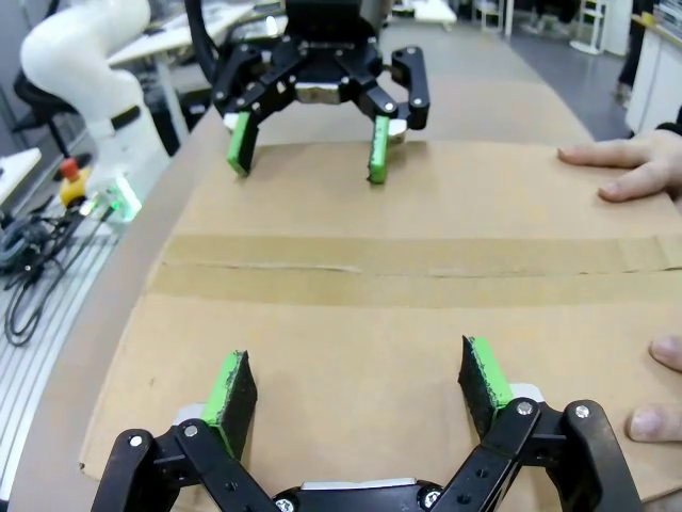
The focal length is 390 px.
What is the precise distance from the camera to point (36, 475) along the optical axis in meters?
0.213

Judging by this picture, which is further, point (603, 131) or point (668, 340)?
point (603, 131)

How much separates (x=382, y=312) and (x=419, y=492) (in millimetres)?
93

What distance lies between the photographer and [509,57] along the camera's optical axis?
2.736m

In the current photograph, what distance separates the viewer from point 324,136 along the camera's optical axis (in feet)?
1.612

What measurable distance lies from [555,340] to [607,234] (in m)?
0.086

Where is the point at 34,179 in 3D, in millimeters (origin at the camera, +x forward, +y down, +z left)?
(2296, -666, 2374)

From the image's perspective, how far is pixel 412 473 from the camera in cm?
11.6

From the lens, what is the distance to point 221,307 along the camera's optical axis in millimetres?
170

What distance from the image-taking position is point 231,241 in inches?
7.87

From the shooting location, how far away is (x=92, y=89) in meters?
0.442

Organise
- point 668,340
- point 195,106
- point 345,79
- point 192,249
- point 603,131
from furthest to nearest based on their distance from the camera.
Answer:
1. point 603,131
2. point 195,106
3. point 345,79
4. point 192,249
5. point 668,340

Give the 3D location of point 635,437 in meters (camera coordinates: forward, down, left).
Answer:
(0.106, 0.065, -0.111)

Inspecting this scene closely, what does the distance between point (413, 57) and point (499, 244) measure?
145 mm

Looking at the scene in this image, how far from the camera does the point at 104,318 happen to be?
0.319 metres

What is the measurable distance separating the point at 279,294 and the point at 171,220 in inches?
11.39

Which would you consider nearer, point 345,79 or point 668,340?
point 668,340

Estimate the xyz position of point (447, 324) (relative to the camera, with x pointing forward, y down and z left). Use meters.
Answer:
(0.155, 0.024, -0.043)

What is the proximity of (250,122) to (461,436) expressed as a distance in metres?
0.223

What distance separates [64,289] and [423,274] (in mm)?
620

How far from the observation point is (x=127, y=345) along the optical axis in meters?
0.158

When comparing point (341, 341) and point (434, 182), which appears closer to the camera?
point (341, 341)

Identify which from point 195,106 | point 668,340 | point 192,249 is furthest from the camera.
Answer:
point 195,106
